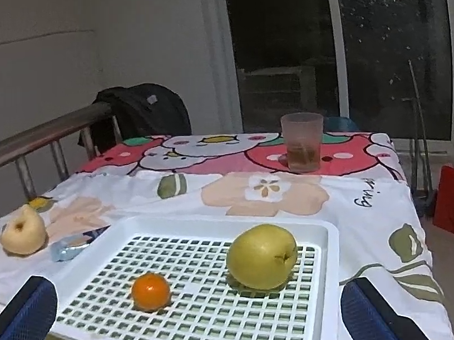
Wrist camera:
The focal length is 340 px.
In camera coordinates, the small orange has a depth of 33.6 cm.
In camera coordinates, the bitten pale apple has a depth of 48.9 cm.
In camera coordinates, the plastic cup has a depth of 65.1 cm.
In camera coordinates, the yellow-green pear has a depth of 32.9 cm.
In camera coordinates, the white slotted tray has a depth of 36.2 cm.
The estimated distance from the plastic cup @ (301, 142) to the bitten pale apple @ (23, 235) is 53.4 cm.
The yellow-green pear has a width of 7.1 cm.
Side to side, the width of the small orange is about 4.2 cm.
